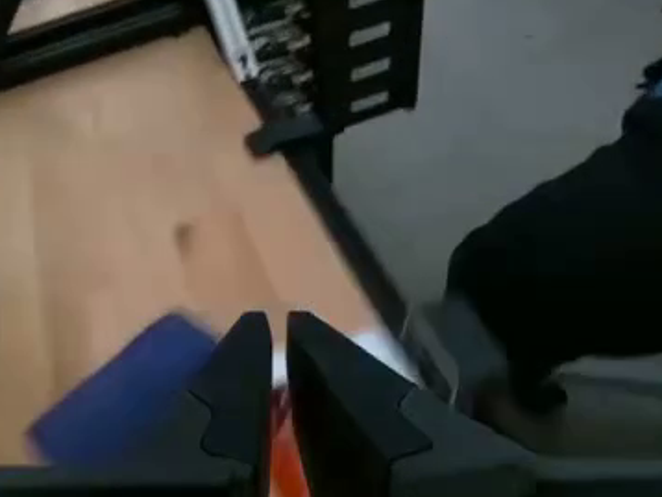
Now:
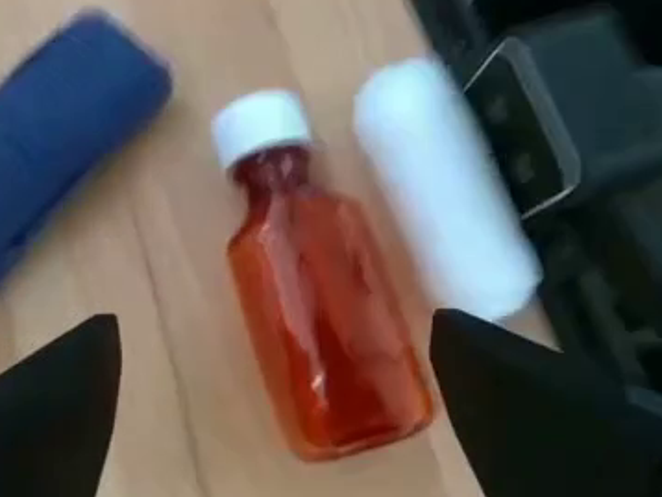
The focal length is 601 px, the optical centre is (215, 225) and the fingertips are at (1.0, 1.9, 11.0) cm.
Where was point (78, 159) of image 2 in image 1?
[169, 388]
